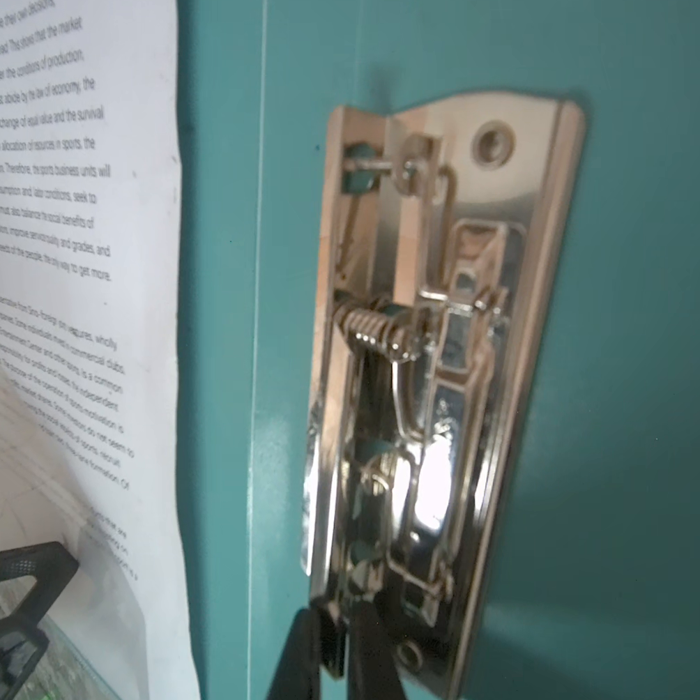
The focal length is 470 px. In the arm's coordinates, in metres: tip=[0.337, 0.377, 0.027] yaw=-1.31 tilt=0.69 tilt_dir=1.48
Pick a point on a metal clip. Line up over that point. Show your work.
Metal clip: at (450, 178)
Where the gripper would land: (344, 606)
Gap right in the picture ~ 0.020 m
Gap up in the picture ~ 0.079 m
Picture right, in the arm's axes = (cos(yaw), sin(yaw)) = (cos(-1.31), sin(-1.31)) = (0.258, -0.966)
Picture up, in the arm's axes = (-sin(yaw), cos(yaw)) = (0.966, 0.258)
Move = gap right * picture right + gap up * picture up = 0.020 * (0.258, -0.966) + 0.079 * (0.966, 0.258) = (0.081, 0.001) m
Target = tip + move = (0.337, 0.377) + (0.081, 0.001) = (0.418, 0.378) m
Length of the move = sqrt(0.081**2 + 0.001**2) = 0.081 m
Lined up before moving (within 0.02 m)? 0.081 >= 0.02, so no
